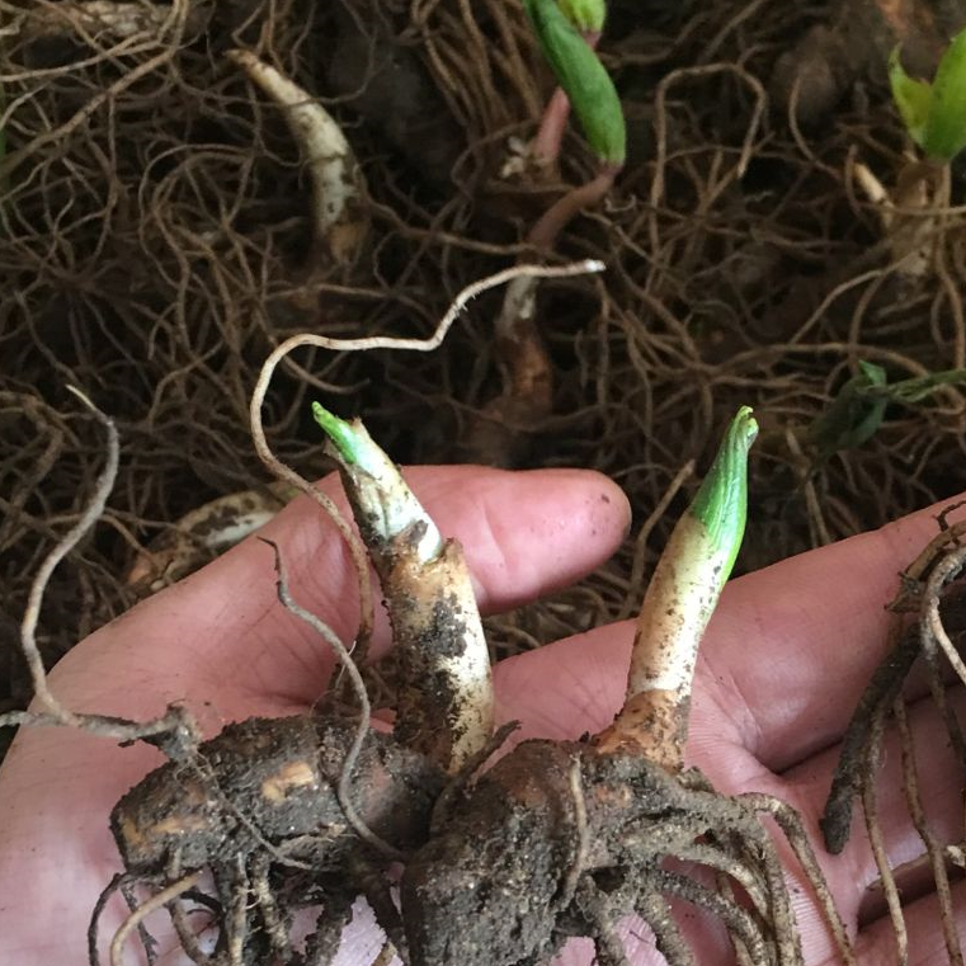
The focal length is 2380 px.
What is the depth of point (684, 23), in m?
0.337
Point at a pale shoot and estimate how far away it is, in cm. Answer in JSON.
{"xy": [684, 604], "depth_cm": 23.9}
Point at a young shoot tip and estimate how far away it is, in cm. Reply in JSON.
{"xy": [576, 72], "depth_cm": 28.0}
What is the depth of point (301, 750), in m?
0.226
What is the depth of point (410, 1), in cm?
32.0
